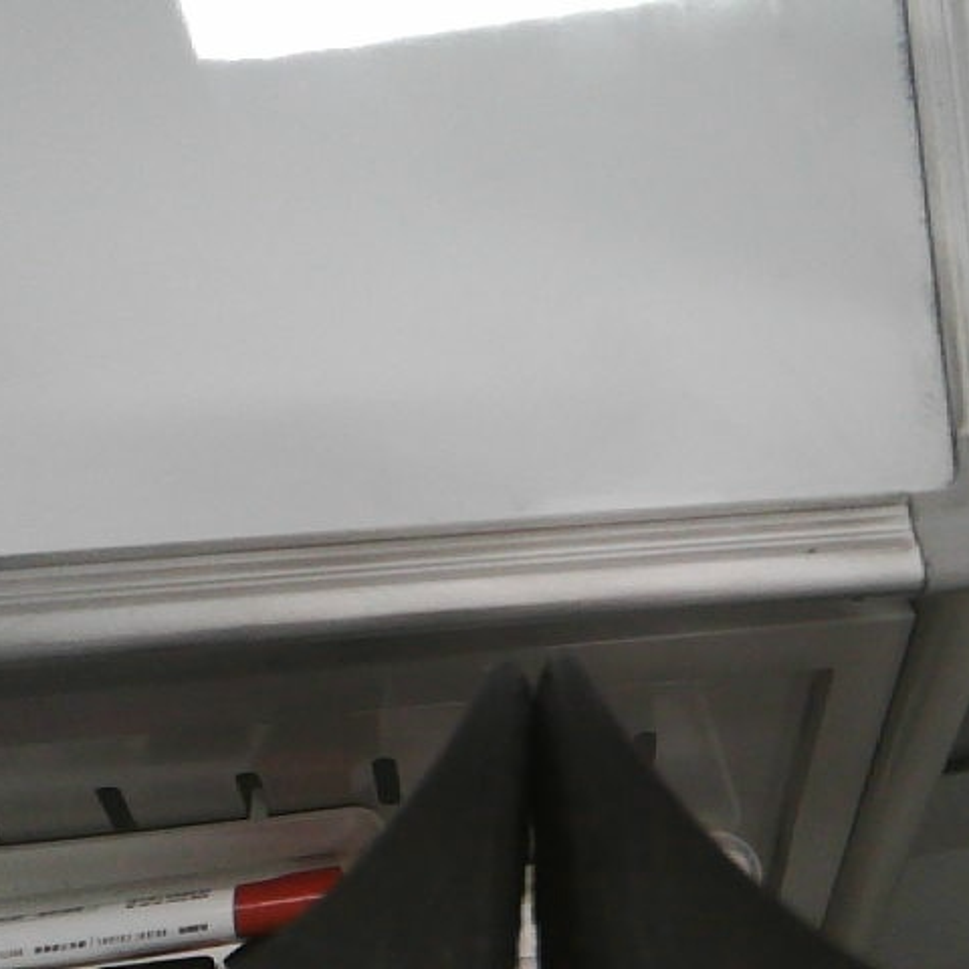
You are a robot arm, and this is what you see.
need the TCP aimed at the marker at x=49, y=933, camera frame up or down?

Down.

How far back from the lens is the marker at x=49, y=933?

11.3 inches.

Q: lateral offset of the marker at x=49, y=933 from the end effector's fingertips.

Left 5.6 inches.

